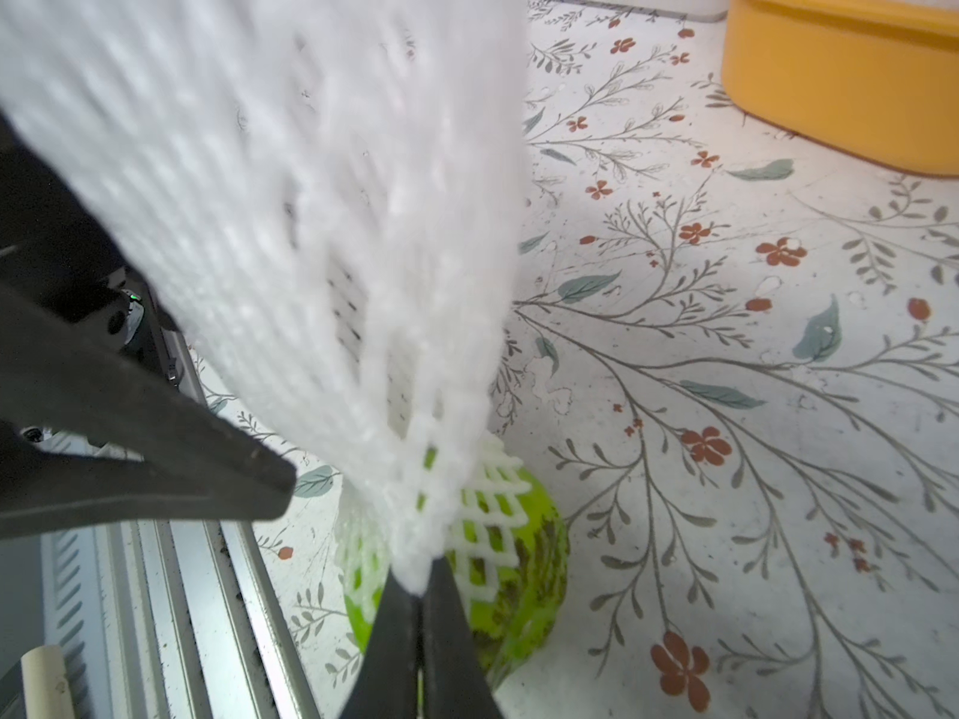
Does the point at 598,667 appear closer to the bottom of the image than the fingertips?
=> yes
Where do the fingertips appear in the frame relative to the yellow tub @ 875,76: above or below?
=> below
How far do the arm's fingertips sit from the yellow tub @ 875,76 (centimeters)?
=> 25.1
